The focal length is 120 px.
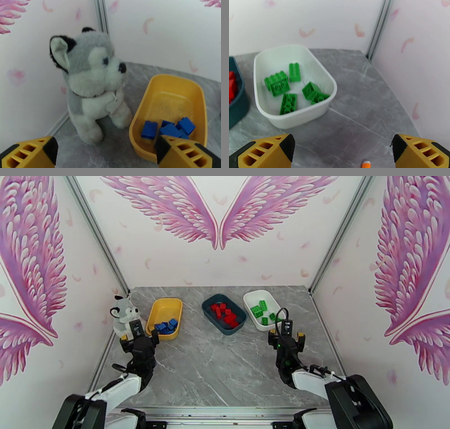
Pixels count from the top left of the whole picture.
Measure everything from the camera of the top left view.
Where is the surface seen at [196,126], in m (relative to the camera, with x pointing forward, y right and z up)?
(0.203, 0.222, -0.099)

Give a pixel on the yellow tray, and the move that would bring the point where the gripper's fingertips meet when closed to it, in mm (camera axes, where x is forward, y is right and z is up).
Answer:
(168,95), offset (231, 188, 21)

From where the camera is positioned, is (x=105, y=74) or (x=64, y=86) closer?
(x=105, y=74)

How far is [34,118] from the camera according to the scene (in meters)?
0.274

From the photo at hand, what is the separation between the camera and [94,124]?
0.235m

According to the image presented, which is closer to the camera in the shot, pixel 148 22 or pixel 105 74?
pixel 105 74

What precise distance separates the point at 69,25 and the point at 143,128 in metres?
0.375

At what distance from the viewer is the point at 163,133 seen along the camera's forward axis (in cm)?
19.7

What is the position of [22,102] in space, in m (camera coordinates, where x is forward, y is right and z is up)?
(0.241, -0.222, -0.041)

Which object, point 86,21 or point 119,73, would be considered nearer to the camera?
point 119,73

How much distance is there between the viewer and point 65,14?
0.307 meters

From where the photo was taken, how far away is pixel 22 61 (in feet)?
0.737

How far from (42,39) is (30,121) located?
9.13 inches

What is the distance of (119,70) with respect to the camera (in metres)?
0.173

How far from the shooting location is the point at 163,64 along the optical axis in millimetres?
459

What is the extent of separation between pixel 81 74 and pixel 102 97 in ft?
0.213

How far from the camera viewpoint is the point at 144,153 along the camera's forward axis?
0.495 feet

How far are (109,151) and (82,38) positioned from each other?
8.85 inches
